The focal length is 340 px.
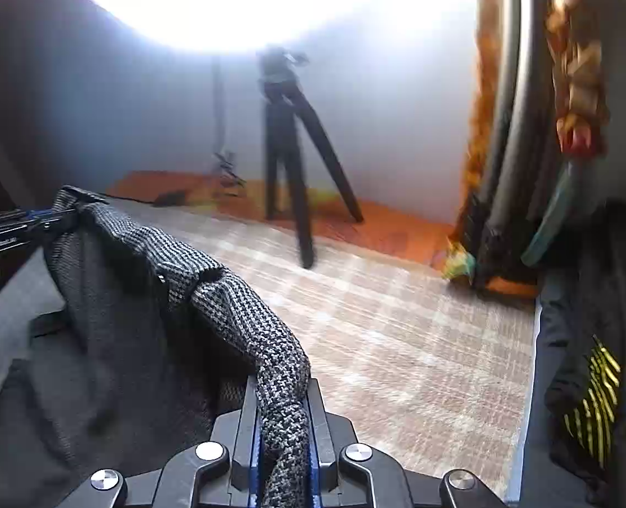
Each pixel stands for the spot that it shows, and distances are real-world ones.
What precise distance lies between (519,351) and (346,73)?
0.910 feet

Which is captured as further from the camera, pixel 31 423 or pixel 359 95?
pixel 359 95

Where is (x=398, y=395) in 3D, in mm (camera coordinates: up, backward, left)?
(-101, -226, -64)

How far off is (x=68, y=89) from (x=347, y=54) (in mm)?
599

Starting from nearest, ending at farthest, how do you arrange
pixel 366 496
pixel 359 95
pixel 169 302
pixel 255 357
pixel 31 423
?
pixel 366 496 → pixel 255 357 → pixel 169 302 → pixel 31 423 → pixel 359 95

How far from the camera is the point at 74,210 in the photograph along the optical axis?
0.254 metres

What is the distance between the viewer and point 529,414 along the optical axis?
196mm

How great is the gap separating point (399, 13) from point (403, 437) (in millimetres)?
313

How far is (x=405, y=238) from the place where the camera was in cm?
34.6

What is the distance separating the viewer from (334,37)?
249 mm

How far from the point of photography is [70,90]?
496mm

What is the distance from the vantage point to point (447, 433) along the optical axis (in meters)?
0.200

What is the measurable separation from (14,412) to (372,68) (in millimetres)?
435

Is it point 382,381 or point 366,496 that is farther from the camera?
point 382,381

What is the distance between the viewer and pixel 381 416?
0.707 feet

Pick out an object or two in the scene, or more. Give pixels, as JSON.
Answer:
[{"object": "pants", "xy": [141, 312]}]

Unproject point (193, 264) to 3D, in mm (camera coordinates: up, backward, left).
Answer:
(-4, -144, 52)

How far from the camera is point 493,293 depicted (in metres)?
0.283
